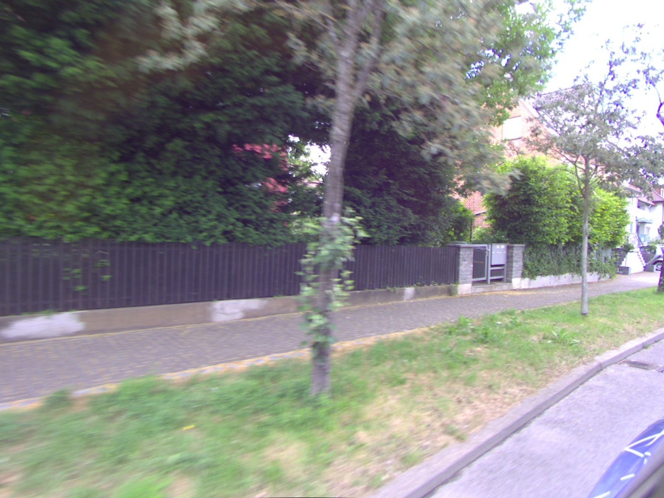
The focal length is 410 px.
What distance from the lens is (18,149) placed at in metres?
4.46

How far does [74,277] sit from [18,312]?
683 millimetres

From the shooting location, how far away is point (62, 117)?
417 cm

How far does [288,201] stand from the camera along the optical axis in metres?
7.36

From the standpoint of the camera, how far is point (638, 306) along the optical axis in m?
9.68

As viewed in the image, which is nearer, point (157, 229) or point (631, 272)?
point (157, 229)

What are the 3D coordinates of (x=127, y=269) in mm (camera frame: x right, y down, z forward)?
(-2711, 261, 5295)

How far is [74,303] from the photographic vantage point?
495 cm

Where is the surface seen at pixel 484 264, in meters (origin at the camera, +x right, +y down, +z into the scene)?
(4.20, 0.41, 11.73)

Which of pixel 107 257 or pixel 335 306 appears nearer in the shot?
pixel 107 257

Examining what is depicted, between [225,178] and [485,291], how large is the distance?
7440 millimetres

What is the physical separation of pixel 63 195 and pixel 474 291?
30.5ft

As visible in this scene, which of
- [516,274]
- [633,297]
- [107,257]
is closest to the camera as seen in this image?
[107,257]

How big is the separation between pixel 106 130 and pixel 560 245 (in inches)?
559

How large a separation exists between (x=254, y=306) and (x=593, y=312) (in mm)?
6623

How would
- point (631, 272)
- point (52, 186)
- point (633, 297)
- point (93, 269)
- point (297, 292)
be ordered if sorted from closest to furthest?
point (52, 186)
point (93, 269)
point (297, 292)
point (633, 297)
point (631, 272)

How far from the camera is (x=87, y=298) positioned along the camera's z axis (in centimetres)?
503

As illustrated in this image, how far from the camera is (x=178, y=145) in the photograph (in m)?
5.11

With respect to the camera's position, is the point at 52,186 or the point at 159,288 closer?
the point at 52,186

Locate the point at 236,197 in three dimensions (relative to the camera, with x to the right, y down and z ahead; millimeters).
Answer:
(-1515, -787, 6446)

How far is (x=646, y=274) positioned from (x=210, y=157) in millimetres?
23130

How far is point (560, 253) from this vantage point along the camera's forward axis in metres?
14.4

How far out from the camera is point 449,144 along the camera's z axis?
10.8 ft
